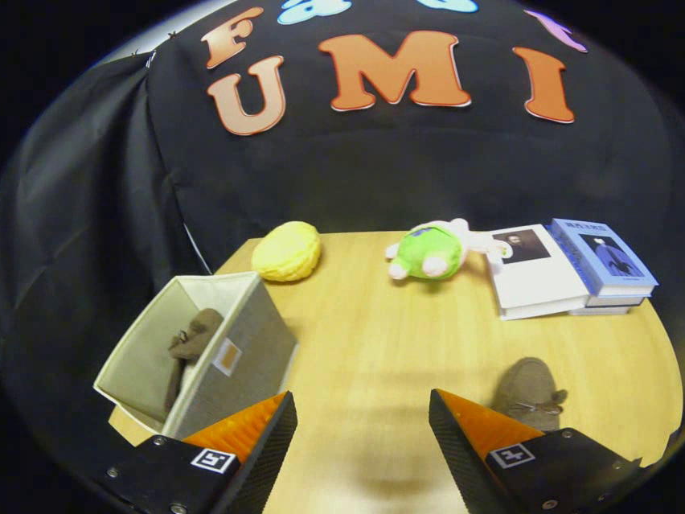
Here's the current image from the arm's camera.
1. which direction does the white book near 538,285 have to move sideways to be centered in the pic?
left
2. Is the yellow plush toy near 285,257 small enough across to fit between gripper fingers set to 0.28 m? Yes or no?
yes
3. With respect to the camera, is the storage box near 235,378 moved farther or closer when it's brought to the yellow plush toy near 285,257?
farther
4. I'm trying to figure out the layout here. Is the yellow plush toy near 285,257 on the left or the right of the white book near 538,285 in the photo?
left
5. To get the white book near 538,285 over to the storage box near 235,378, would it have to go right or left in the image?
left
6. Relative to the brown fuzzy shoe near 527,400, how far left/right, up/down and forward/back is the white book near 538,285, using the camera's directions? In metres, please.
right: 0.124 m / up: 0.132 m / forward: 0.163 m
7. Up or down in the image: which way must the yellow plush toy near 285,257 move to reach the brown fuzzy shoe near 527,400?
down
